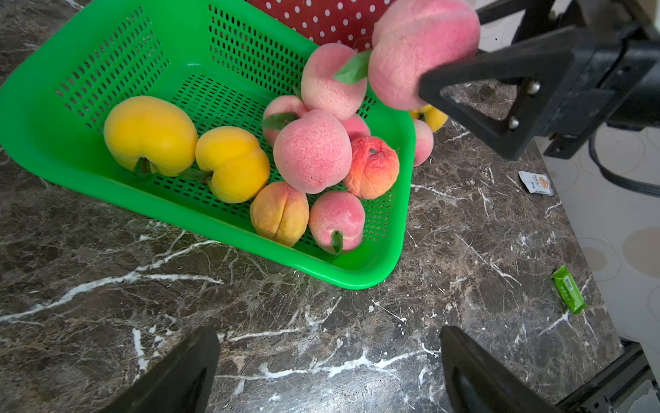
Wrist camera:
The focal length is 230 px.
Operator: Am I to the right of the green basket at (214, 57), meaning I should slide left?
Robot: yes
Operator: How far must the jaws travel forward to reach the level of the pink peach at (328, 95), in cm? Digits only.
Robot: 21.9
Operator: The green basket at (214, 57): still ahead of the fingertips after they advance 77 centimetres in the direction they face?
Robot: no
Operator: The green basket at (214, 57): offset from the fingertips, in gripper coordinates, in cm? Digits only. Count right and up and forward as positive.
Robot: [-16.6, 11.6, 33.2]
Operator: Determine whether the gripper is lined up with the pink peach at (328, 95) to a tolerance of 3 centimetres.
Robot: no
